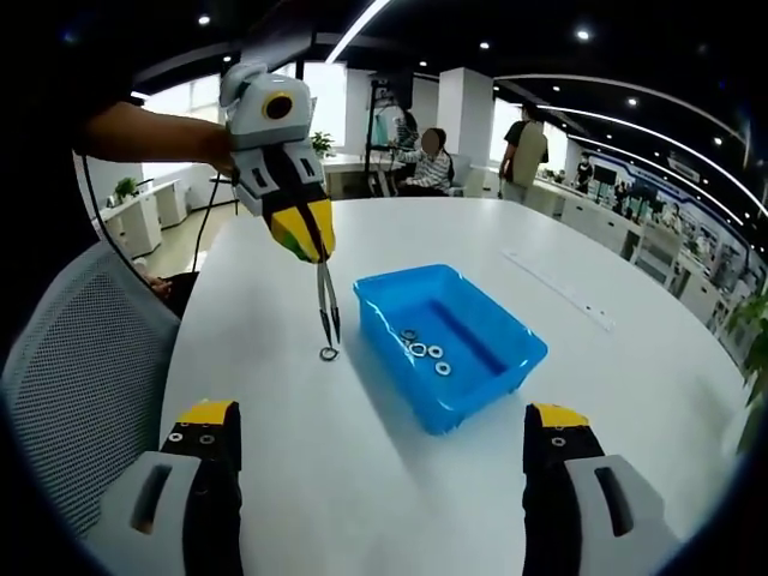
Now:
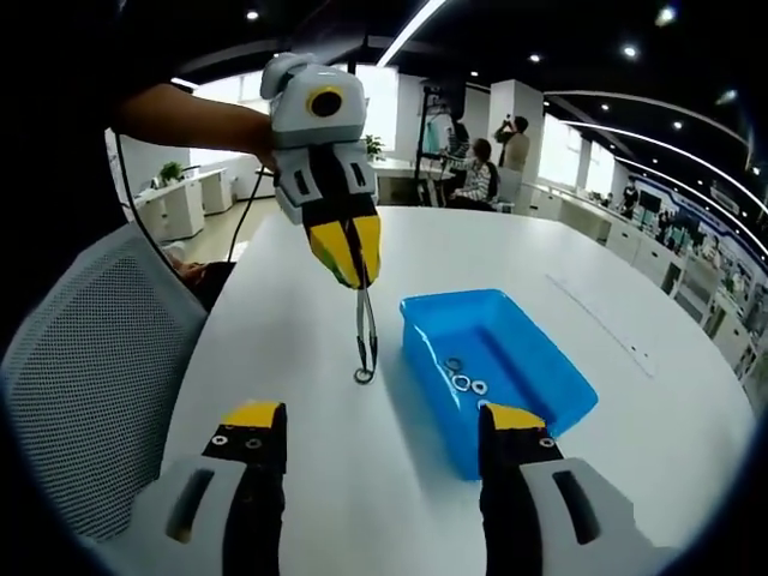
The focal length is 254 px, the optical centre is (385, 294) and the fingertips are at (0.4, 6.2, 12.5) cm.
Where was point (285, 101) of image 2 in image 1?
[242, 107]
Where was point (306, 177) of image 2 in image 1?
[263, 172]
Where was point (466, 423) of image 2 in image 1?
[426, 384]
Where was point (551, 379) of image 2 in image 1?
[502, 339]
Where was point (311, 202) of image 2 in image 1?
[269, 193]
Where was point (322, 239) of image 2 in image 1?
[282, 222]
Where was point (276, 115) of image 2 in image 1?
[234, 121]
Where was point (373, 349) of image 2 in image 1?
[336, 322]
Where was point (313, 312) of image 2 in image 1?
[276, 308]
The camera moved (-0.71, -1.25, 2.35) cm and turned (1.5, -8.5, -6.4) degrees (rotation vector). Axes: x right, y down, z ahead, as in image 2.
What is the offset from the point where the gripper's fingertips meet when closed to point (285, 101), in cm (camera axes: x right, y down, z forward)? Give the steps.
Match in image 1: (242, 107)
Lens distortion: too large to triangulate
Depth ≈ 13.3 cm
Right of the camera ≈ -7.2 cm
Down from the camera ≈ -13.9 cm
From the fingertips = (right, down, depth) - fingertips = (-7.2, -13.9, 13.3) - (0.4, 6.2, 12.5) = (-7.6, -20.1, 0.8) cm
Between the fingers? no
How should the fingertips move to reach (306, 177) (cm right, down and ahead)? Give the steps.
Match in image 1: (263, 172)
Lens distortion: too large to triangulate
Depth ≈ 16.9 cm
Right of the camera ≈ -5.9 cm
Down from the camera ≈ -8.7 cm
From the fingertips = (right, down, depth) - fingertips = (-5.9, -8.7, 16.9) - (0.4, 6.2, 12.5) = (-6.3, -14.9, 4.4) cm
Between the fingers? no
